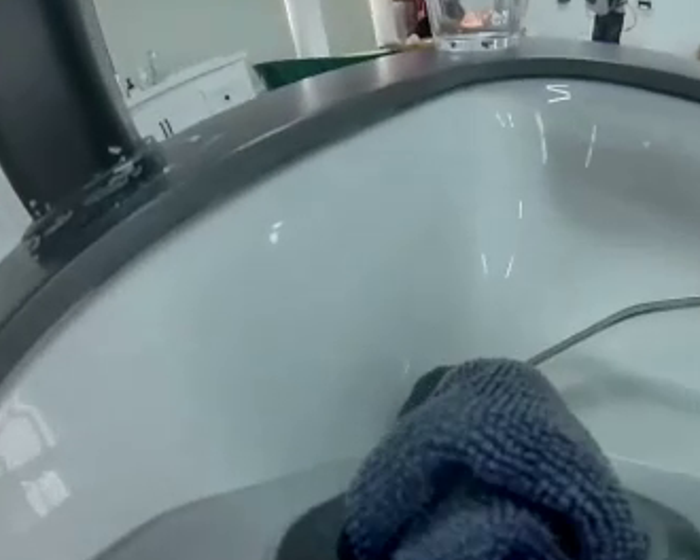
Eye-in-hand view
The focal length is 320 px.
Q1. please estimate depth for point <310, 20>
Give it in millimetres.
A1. 2533 mm

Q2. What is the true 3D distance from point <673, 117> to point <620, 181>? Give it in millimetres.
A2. 49 mm

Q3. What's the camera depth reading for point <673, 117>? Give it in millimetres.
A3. 100 mm

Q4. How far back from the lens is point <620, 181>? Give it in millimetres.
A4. 132 mm

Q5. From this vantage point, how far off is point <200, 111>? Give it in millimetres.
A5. 1976 mm

